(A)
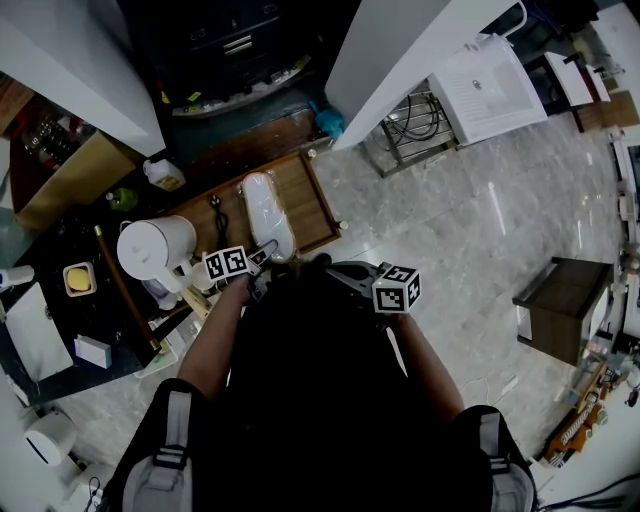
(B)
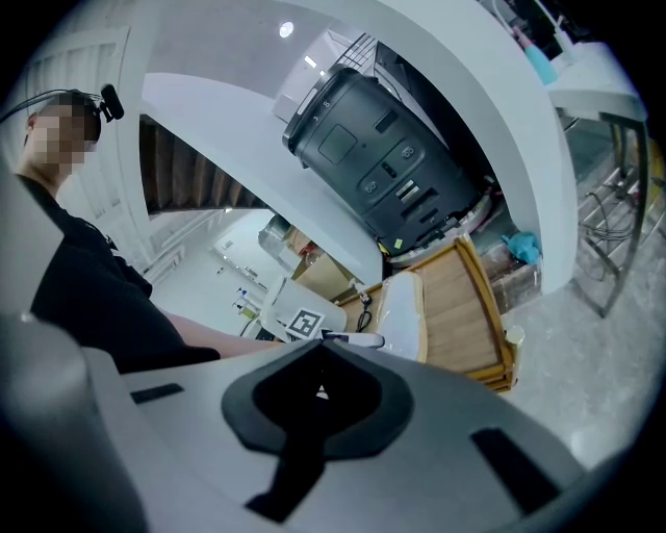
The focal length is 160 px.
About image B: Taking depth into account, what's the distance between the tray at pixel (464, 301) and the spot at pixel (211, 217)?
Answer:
That's roughly 3.593 metres.
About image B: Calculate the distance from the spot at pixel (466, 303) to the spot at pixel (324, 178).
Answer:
I'd say 0.799 metres.
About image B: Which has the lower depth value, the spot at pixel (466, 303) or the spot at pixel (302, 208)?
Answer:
The spot at pixel (466, 303) is closest.
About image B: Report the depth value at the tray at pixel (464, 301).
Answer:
Close to 0.234 metres.
